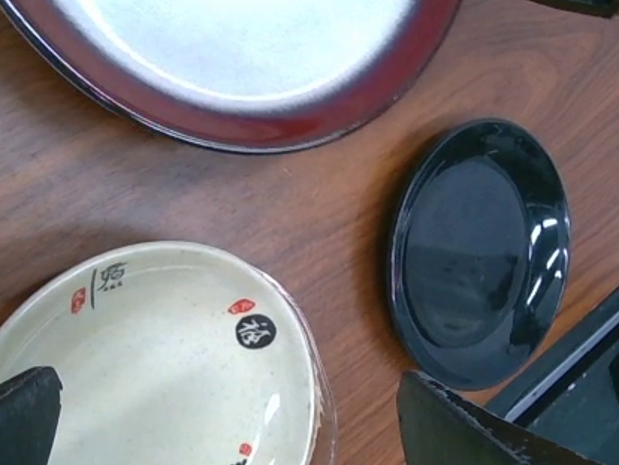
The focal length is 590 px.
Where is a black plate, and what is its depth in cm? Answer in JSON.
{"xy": [477, 268], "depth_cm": 33.9}
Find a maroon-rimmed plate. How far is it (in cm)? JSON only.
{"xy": [265, 36], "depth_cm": 22.5}
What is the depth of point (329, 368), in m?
0.296
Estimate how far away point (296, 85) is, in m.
0.232
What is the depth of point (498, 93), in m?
0.337
